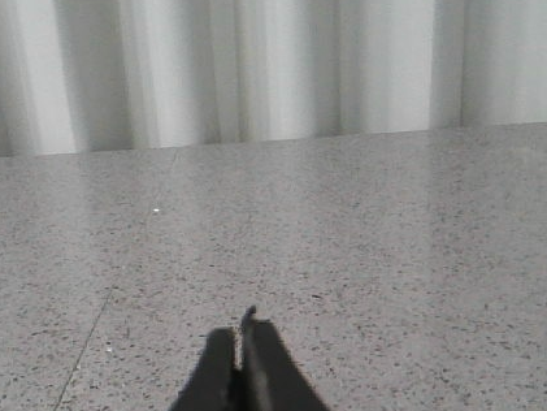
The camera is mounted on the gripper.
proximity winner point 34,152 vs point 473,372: Point 473,372
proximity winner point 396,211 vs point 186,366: Point 186,366
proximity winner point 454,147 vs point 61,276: Point 61,276
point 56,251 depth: 44.8 centimeters
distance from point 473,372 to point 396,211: 20.3 centimeters
